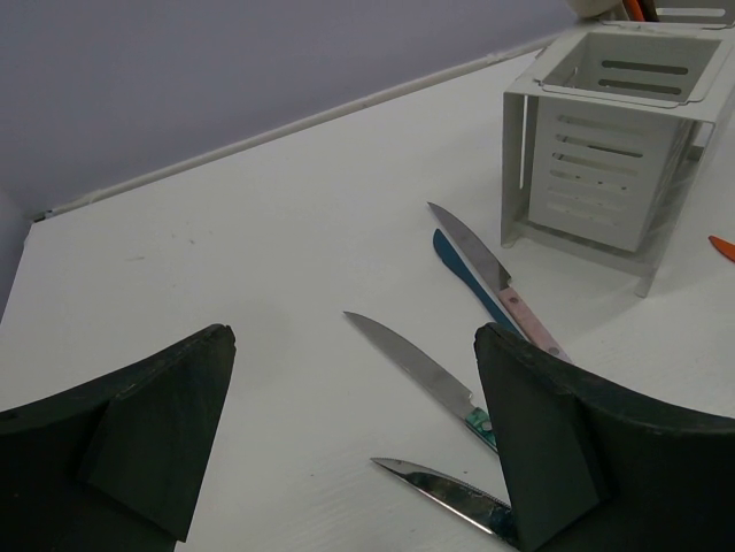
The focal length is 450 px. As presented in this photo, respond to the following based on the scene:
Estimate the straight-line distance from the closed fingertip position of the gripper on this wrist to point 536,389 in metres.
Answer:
0.067

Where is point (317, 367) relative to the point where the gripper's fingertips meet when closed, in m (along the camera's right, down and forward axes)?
(-0.031, 0.042, 0.161)

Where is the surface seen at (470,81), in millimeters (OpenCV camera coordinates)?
(121, -244, 544)

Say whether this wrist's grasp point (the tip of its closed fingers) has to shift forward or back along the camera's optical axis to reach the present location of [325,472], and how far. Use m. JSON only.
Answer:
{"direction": "forward", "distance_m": 0.112}

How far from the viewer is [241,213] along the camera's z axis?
1.466ft

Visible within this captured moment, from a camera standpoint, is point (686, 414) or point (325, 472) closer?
point (686, 414)

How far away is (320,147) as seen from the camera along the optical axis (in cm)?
50.2

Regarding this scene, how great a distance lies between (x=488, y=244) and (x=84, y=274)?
378 mm

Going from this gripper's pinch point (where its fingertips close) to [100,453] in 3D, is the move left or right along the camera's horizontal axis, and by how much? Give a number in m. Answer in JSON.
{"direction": "left", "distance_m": 0.042}

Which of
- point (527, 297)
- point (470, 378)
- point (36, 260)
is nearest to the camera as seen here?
point (470, 378)

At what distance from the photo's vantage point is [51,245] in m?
0.472

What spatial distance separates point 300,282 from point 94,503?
294 mm

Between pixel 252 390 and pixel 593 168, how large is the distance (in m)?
0.262

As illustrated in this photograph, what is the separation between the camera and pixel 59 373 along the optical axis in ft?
1.151

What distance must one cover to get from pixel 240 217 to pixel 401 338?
223 mm

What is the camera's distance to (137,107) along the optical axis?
1.670 feet

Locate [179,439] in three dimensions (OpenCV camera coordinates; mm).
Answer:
(-47, 39, 110)

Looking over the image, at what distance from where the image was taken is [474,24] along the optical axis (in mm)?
568

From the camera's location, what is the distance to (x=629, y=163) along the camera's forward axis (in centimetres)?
25.3

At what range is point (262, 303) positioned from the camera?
361 mm

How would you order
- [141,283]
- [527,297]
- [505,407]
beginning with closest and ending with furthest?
[505,407] → [527,297] → [141,283]

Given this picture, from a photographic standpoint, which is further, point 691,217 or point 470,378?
point 691,217

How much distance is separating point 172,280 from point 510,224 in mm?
292

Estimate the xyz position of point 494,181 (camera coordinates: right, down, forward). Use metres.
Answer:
(0.112, -0.092, 0.408)

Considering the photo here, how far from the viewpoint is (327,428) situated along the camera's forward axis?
10.99 inches

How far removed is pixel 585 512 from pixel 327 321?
0.878 feet

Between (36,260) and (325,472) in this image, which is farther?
(36,260)
